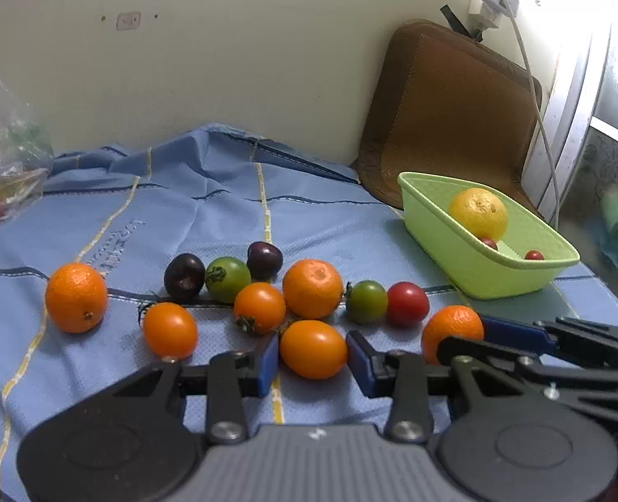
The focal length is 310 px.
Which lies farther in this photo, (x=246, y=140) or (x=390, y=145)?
(x=390, y=145)

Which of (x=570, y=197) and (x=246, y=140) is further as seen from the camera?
(x=570, y=197)

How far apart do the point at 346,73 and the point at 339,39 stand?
53 mm

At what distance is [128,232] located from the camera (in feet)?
0.782

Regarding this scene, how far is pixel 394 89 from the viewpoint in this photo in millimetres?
385

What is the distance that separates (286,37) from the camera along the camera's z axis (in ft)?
1.091

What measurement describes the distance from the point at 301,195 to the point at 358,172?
5.74 inches

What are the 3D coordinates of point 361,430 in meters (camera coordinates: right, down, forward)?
(0.011, 0.039, 0.058)

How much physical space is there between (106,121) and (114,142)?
35 millimetres

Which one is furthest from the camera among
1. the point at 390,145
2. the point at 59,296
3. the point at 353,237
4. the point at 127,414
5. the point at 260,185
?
the point at 390,145

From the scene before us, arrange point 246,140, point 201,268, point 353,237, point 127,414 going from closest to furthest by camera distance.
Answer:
point 127,414, point 201,268, point 353,237, point 246,140

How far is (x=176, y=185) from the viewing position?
1.067 feet

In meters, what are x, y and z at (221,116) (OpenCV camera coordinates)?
(-0.121, -0.187, 0.381)

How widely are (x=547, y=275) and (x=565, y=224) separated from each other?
43.7 cm

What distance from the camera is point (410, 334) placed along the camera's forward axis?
0.629 ft

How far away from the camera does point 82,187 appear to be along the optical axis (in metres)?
0.298

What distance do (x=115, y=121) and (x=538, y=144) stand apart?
30.94 inches

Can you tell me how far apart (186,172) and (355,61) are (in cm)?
27.5

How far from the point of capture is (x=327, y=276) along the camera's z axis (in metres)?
0.184

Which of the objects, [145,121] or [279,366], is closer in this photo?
[279,366]

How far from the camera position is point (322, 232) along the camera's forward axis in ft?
0.922

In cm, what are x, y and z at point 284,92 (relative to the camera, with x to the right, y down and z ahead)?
(-3.5, -21.9, 38.0)

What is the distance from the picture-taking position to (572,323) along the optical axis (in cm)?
13.3
